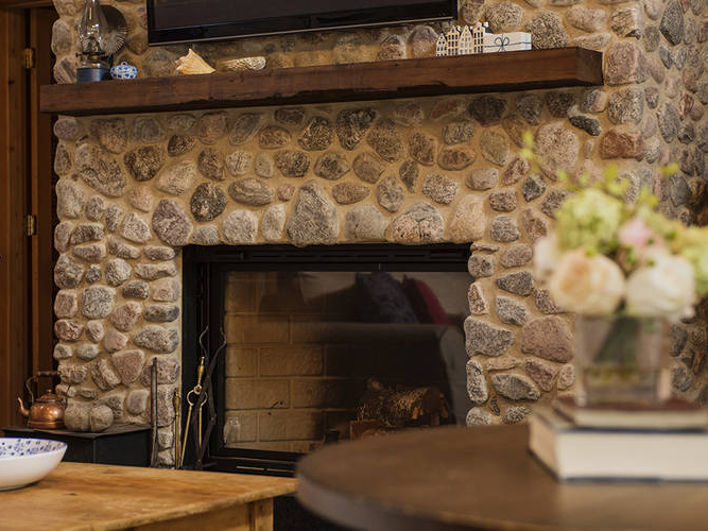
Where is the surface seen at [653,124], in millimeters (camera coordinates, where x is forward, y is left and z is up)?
(3888, -849, 399)

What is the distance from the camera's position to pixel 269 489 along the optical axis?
8.14ft

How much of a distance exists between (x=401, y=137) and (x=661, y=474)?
2907 millimetres

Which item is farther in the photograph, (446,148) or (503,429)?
(446,148)

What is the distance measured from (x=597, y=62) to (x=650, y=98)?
22 centimetres

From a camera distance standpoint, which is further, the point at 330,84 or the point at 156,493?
the point at 330,84

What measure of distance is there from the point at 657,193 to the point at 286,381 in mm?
1402

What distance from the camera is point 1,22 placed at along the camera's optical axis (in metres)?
5.82

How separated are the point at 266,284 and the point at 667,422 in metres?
3.36

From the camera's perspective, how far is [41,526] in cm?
205

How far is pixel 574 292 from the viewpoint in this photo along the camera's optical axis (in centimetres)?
125

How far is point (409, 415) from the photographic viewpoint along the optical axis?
429 cm

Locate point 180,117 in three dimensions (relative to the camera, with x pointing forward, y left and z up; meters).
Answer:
(4.48, 0.57, 0.49)

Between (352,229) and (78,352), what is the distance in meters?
1.18

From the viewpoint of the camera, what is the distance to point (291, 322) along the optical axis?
455 centimetres

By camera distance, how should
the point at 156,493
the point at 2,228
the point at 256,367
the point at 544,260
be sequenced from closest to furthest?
1. the point at 544,260
2. the point at 156,493
3. the point at 256,367
4. the point at 2,228

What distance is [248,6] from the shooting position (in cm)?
427

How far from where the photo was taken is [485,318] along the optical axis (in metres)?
3.99

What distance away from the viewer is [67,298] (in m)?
4.73

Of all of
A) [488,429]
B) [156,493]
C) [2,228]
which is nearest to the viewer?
[488,429]

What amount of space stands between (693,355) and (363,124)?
1229 mm

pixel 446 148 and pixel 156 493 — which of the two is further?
pixel 446 148

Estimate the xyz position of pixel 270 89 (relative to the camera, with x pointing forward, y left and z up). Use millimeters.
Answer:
(4052, 251, 526)
